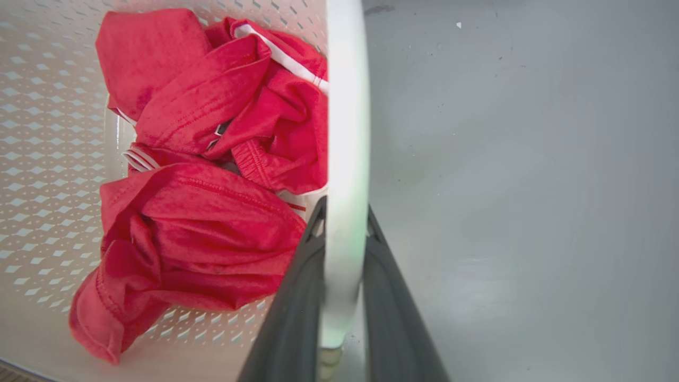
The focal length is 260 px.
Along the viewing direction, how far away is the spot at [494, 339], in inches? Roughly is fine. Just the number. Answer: 11
